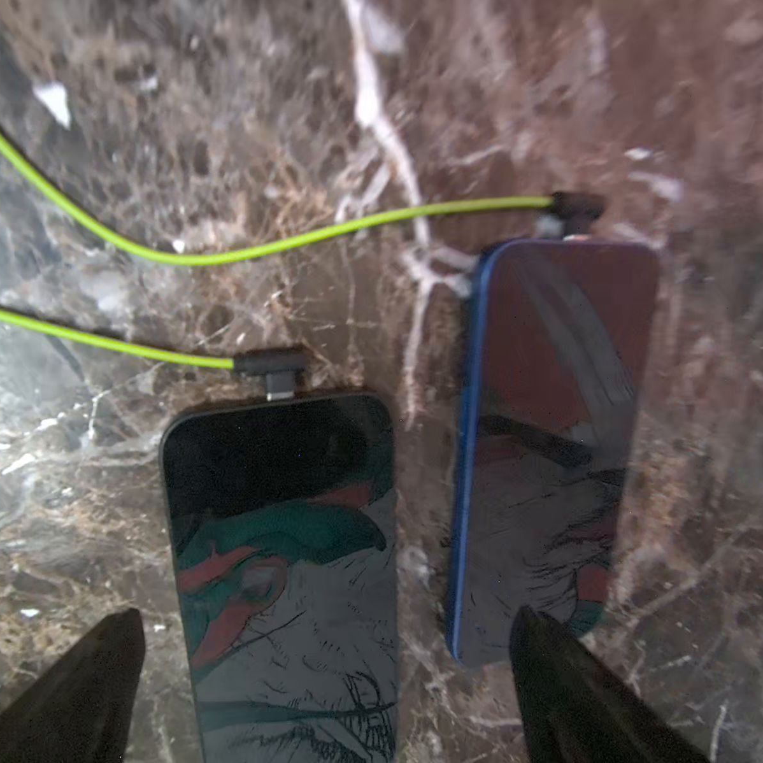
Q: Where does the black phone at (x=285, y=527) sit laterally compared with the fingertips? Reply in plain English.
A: Looks like 0.012 metres to the left.
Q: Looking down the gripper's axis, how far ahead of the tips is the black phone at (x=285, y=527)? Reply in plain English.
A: Roughly 0.041 metres ahead of the tips.
